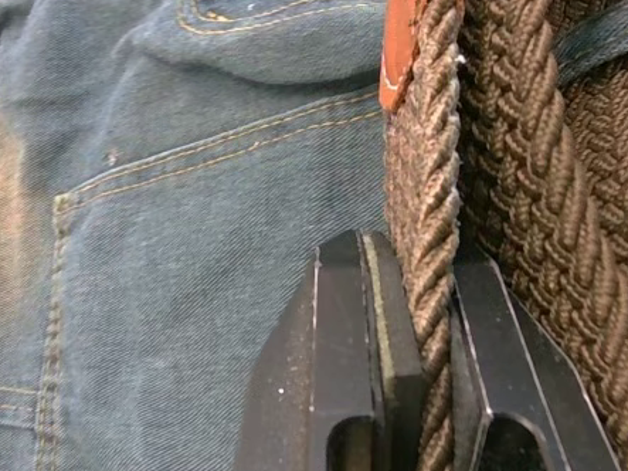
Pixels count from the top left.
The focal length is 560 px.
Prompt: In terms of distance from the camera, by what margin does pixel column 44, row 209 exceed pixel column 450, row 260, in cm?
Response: 17.2

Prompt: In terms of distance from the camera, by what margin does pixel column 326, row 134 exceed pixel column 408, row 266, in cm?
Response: 9.7

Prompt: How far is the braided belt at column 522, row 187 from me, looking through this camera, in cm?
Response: 7.6

